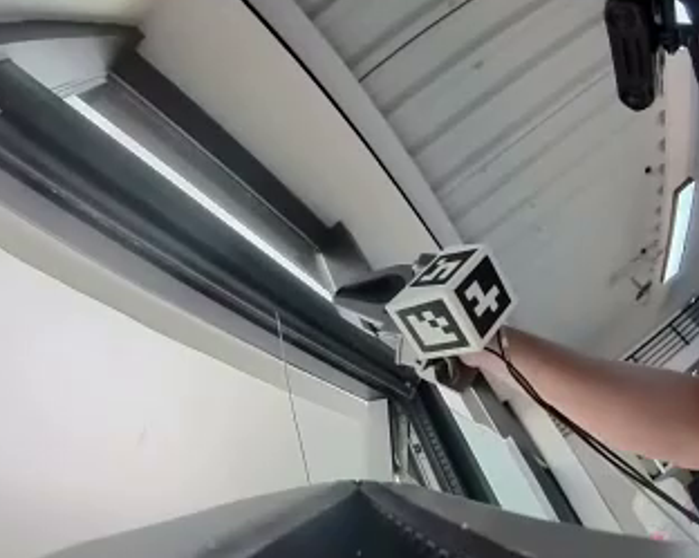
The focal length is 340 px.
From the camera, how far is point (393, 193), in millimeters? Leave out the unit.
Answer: 1289
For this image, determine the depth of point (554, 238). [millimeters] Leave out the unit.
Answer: 2095
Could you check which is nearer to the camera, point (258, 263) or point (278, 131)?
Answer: point (258, 263)
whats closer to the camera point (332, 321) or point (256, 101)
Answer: point (332, 321)
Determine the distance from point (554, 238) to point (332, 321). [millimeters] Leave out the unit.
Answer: 2128
